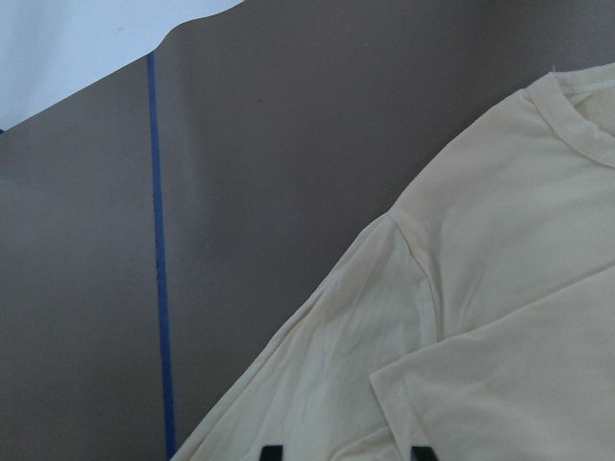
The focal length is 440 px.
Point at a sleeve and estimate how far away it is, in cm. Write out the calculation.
Pixel: (304, 398)
Edges: (276, 333), (387, 427)
Size in the image = √((387 - 276)² + (427 - 333)²) = 145 px
Physical size ≈ 10.0 cm
Distance = focal length · physical size / size in the image = 440 · 10.0 / 145 = 30.3 cm
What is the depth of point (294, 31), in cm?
39.5
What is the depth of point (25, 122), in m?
0.543
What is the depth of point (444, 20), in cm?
33.5
